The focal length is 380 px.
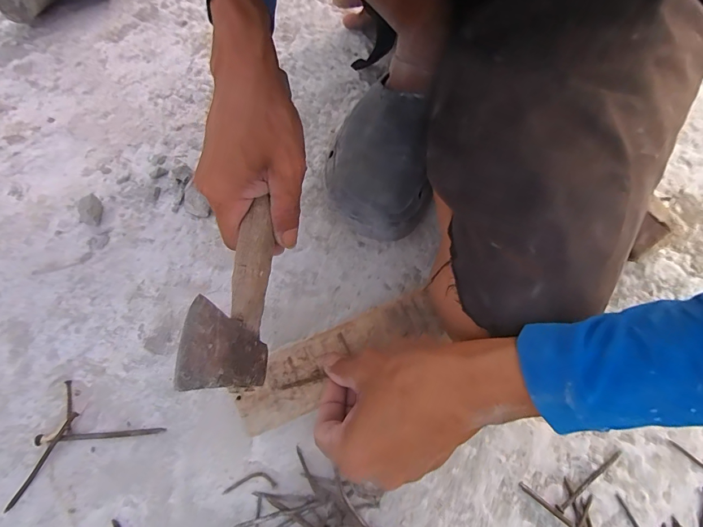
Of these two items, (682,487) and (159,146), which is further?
(159,146)

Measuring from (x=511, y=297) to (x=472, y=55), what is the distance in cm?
21.8

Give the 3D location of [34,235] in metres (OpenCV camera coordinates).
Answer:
(-0.322, -0.028, 0.382)

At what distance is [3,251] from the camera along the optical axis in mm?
376

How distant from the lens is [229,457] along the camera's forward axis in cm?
30.7

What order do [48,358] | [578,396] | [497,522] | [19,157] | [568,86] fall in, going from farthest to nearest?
1. [19,157]
2. [48,358]
3. [497,522]
4. [568,86]
5. [578,396]

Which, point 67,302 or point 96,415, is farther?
point 67,302

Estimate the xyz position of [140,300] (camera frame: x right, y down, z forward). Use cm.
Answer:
(-20.0, 3.5, 35.6)

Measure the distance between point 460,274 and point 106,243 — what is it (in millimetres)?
348

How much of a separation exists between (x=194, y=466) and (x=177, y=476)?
0.014m

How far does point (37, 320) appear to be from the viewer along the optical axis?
34.8 centimetres

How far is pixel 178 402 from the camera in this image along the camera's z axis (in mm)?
321

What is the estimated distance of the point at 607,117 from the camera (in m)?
0.238

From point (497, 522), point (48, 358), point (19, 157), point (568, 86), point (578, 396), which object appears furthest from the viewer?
point (19, 157)

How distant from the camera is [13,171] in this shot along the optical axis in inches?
16.37

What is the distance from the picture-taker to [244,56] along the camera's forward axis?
24.7 centimetres

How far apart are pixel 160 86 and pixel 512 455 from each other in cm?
56.5

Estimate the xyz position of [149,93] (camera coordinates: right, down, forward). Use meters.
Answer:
(-0.254, -0.213, 0.473)

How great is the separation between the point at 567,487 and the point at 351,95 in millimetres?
473

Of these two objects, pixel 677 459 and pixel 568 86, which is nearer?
pixel 568 86

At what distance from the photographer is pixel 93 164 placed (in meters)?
0.423

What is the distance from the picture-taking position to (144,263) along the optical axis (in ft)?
1.220

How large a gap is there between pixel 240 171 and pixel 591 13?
27.6 cm
